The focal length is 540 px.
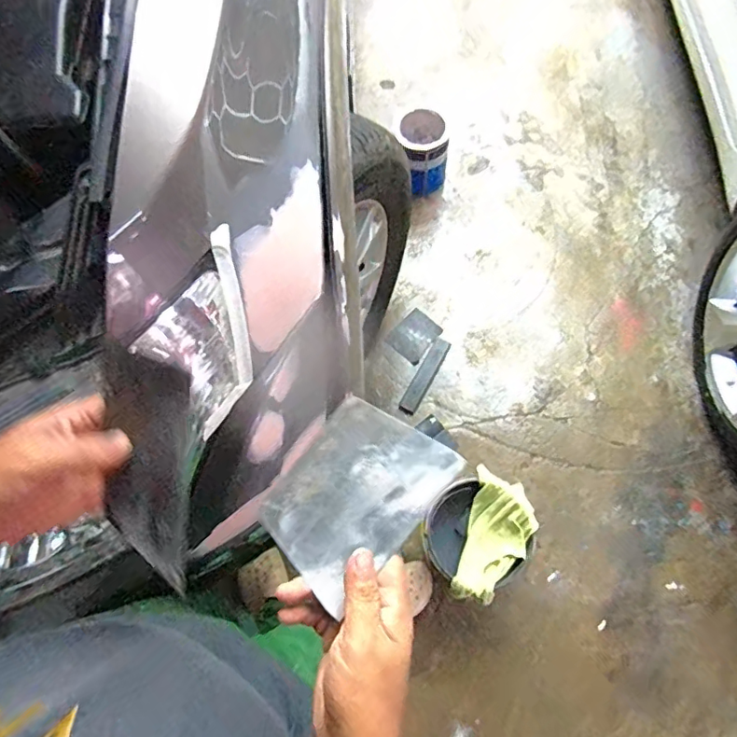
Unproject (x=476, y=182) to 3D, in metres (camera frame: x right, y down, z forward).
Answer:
(0.349, -0.603, 1.739)

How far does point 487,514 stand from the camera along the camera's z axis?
3.855 ft

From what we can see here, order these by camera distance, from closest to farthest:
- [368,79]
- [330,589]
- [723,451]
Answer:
[330,589] → [723,451] → [368,79]

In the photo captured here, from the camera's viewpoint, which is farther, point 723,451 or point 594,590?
point 723,451

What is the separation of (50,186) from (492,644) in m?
1.337

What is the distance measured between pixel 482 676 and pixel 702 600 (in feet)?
1.872

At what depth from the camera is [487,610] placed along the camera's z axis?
137.3 cm

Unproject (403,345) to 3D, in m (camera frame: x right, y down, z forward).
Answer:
(0.101, -0.066, 1.551)

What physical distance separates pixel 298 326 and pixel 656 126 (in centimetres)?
180.0

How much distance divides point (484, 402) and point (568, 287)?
45.4 cm

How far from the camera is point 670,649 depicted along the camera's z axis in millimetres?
1288

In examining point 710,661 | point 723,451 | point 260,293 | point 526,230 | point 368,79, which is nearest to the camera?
point 260,293

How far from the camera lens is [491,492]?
1.175 metres

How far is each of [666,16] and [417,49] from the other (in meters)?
0.927

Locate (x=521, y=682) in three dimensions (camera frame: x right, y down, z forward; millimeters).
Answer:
(370, 756, 1292)

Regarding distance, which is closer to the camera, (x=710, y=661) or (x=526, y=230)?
(x=710, y=661)

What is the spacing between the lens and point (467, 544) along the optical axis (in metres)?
1.161

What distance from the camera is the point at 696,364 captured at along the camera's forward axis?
1.524m

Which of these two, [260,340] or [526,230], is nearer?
[260,340]

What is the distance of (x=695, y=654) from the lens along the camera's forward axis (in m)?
1.295

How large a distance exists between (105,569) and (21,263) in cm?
39.5

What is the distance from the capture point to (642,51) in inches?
76.57

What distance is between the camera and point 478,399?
1500 mm
